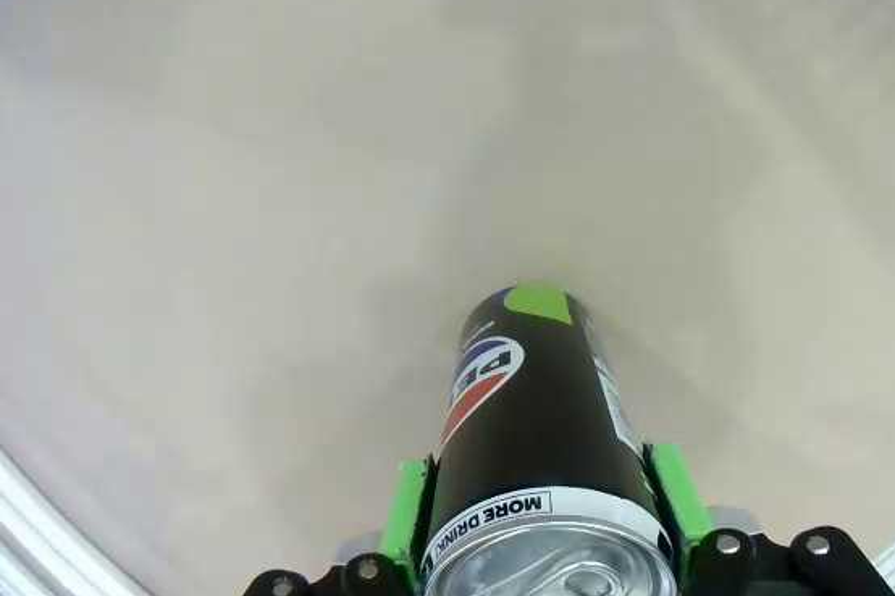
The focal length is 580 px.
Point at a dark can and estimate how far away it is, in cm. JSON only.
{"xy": [546, 572], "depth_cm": 10.5}
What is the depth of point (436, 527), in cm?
11.0
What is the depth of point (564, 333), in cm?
18.1
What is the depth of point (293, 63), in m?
0.204
